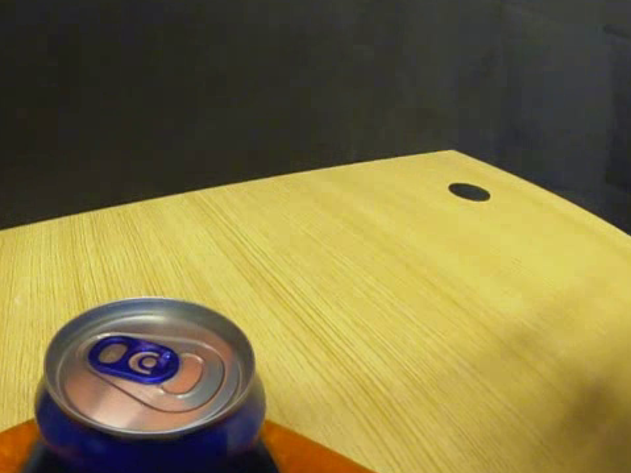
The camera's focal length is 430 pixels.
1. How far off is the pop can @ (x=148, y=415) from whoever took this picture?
about 88 mm
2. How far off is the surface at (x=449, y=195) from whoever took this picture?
about 539 mm
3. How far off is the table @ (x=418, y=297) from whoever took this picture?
about 340 mm
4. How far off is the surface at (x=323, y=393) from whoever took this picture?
about 243 mm
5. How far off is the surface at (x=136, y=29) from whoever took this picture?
about 327 mm
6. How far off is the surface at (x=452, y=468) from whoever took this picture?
about 199 mm
